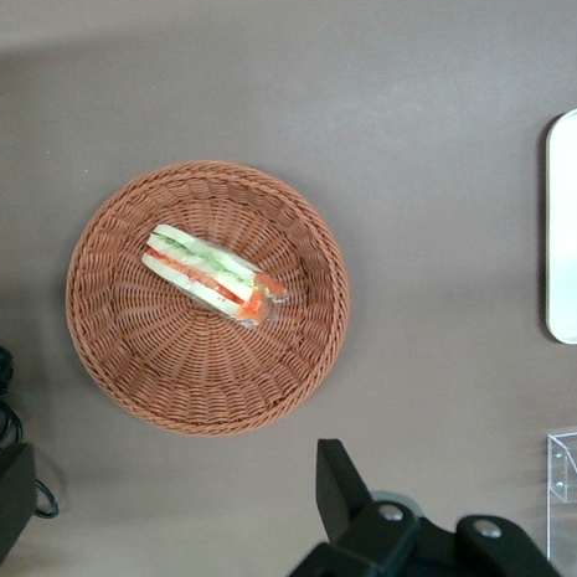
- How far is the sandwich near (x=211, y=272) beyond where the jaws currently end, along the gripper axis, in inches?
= 11.2
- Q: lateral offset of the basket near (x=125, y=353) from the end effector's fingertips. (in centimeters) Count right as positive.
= -11.7
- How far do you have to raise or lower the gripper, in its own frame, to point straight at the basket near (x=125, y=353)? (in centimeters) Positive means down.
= 8.7
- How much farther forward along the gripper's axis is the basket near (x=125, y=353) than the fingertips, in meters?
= 0.373
